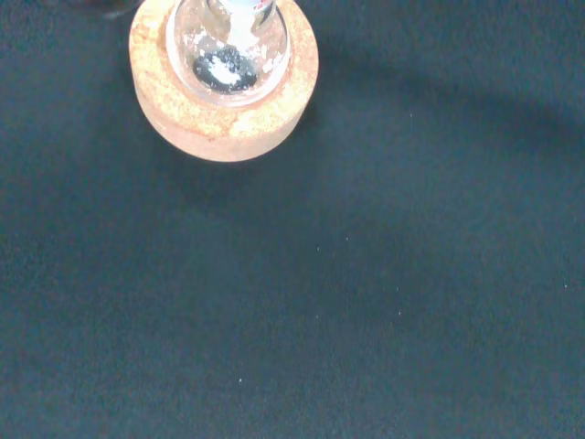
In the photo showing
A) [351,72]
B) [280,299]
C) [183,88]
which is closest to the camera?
[183,88]

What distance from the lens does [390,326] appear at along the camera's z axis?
25.3 centimetres

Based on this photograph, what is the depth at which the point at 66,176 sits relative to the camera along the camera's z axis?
9.32 inches

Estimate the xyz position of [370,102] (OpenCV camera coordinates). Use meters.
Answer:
(0.037, -0.058, 0.275)

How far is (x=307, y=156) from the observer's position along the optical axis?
0.859 feet

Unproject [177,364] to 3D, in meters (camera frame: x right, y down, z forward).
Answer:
(-0.048, 0.059, 0.230)

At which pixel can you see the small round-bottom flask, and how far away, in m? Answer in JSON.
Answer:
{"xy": [228, 49], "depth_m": 0.215}

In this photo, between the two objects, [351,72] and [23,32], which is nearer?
[23,32]

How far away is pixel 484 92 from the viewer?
0.950ft

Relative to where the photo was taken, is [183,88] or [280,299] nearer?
[183,88]

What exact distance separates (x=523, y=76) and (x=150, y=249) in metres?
0.210

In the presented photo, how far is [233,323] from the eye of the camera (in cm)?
23.9

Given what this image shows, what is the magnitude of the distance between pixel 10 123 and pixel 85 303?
8.2 cm

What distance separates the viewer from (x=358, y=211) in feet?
0.858

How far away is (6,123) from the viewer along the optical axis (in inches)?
9.29

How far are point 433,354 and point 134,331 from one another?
13.2 centimetres

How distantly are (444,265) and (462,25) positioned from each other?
5.08 inches

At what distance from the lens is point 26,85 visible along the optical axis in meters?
0.241
